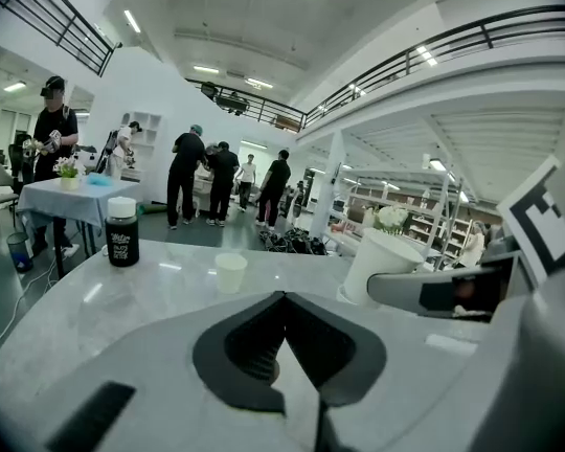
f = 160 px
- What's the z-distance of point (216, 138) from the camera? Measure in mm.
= 2985
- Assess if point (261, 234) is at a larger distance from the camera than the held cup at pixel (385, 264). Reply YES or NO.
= YES
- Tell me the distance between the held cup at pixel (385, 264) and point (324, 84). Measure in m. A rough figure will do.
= 6.29
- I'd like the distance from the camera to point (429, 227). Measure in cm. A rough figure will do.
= 474
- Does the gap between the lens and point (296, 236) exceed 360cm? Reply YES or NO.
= NO
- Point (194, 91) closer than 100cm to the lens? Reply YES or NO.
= NO
